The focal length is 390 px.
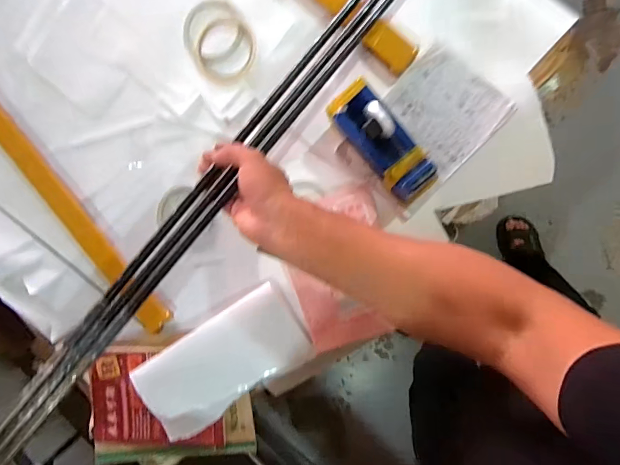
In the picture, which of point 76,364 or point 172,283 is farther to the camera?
point 172,283

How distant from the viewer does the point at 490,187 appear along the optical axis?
0.512m

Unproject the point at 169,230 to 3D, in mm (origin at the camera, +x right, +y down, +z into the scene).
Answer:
(-174, -3, 486)

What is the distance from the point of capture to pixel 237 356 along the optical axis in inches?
21.96

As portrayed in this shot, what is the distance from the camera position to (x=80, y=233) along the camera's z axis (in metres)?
0.622

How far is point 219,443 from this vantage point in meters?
0.567

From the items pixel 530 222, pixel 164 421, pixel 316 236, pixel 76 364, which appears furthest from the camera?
pixel 530 222

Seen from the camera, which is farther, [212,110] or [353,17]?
[212,110]

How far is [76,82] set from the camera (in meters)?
0.646

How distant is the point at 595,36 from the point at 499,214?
2.496 ft

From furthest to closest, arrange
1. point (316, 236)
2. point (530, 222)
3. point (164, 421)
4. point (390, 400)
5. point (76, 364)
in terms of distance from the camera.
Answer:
point (390, 400) → point (530, 222) → point (164, 421) → point (76, 364) → point (316, 236)

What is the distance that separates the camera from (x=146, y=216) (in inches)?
24.27

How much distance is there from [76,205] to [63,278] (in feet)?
0.395

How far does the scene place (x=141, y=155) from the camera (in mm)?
633

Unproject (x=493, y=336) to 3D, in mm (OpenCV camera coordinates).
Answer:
(151, 86, 322)

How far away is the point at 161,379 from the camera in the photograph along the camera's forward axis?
56.4 cm

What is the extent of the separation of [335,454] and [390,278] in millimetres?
1535

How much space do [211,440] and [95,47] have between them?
0.639 m

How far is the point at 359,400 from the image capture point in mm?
1568

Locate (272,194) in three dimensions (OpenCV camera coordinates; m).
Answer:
(-0.038, -0.038, 0.398)

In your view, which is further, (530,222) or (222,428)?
(530,222)

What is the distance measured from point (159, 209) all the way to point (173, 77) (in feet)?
0.670

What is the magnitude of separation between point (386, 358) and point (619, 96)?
133.8 cm
